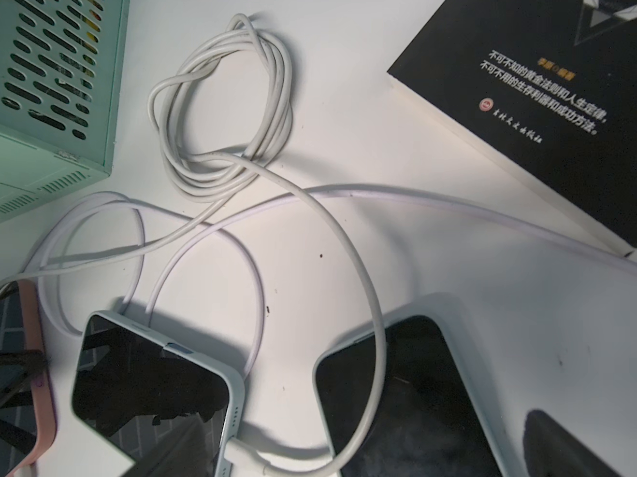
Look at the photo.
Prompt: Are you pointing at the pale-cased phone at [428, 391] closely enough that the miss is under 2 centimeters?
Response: no

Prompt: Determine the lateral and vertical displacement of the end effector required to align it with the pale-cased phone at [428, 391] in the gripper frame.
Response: right 0.032 meters / down 0.035 meters

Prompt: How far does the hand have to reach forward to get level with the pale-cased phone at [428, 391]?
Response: 0.040 meters

